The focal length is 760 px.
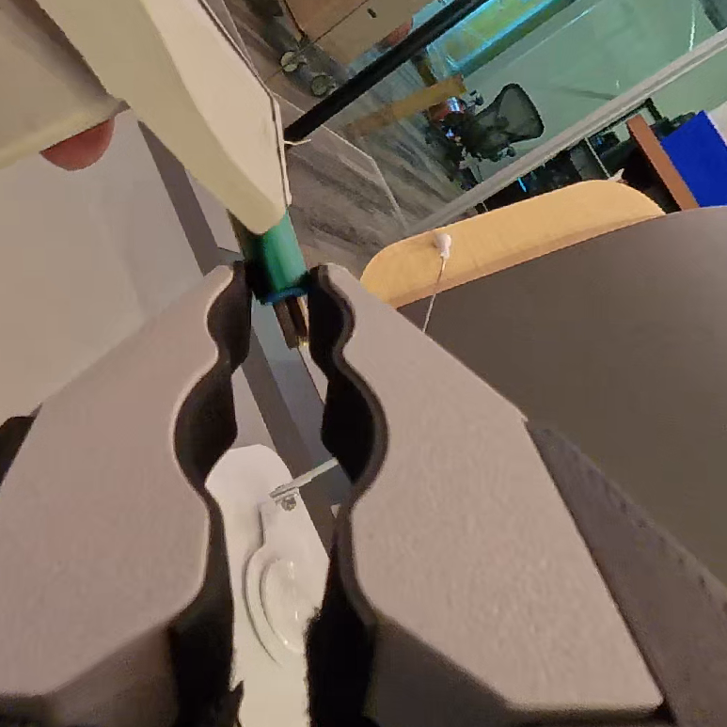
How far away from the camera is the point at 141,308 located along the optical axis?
1.741ft

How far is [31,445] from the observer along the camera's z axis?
86 millimetres

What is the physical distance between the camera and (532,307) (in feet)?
1.513

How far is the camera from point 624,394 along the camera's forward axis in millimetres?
461

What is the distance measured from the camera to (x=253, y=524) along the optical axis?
0.519 metres
